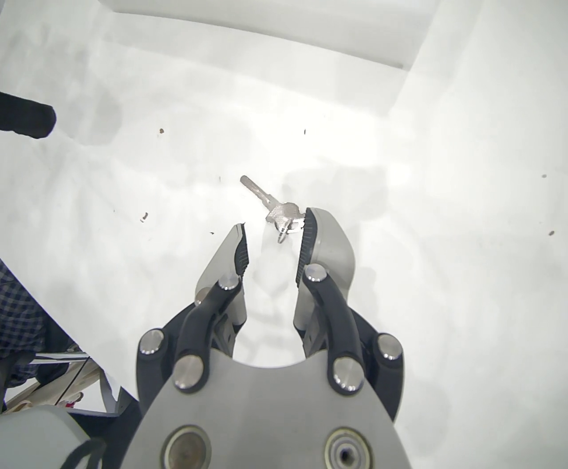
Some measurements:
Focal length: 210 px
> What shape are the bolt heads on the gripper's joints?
Round
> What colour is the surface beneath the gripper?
White
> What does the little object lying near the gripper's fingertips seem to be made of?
It seems to be made of metal.
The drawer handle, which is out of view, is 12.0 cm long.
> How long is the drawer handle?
The drawer handle is 12.0 cm long.
> Roughly how much farther back than the point at (339, 295) is the point at (116, 18)? A rough figure will do.
approximately 119mm
